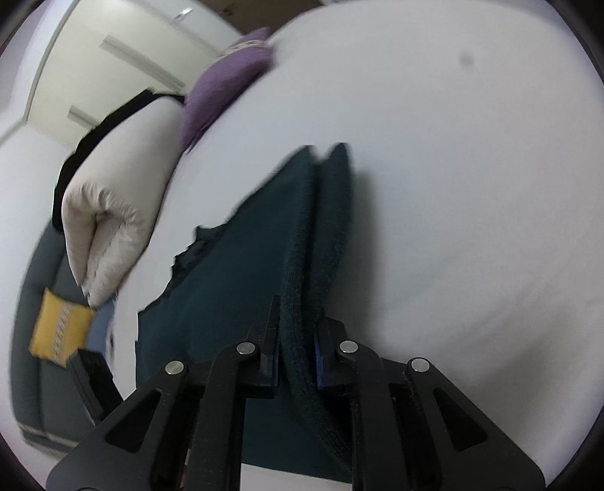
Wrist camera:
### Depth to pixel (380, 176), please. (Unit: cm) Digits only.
13.2

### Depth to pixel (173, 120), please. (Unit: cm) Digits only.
62.4

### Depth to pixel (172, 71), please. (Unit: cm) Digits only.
152.9

